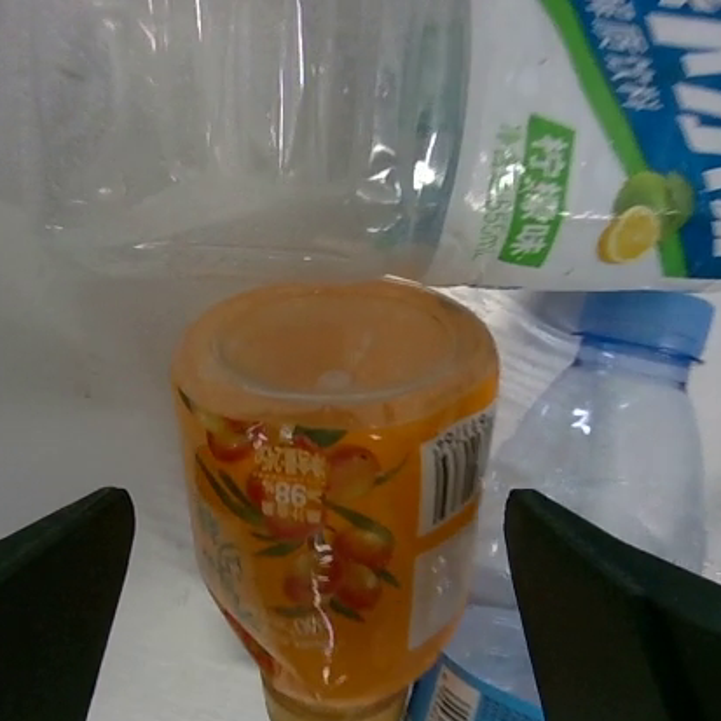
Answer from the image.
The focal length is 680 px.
If the blue-capped bottle seen at (618,463) and the orange bottle seen at (329,507) swapped places, which one would move rightward in the picture, the blue-capped bottle seen at (618,463) or the orange bottle seen at (329,507)?
the orange bottle

If you set aside whichever of the orange bottle seen at (329,507) and the blue-capped bottle seen at (618,463) is farther from the camera, is the blue-capped bottle seen at (618,463) what remains?
no

Approaching the orange bottle seen at (329,507) to sweep it over to the blue-capped bottle seen at (618,463): come at it from the left or right, in camera terms?
left

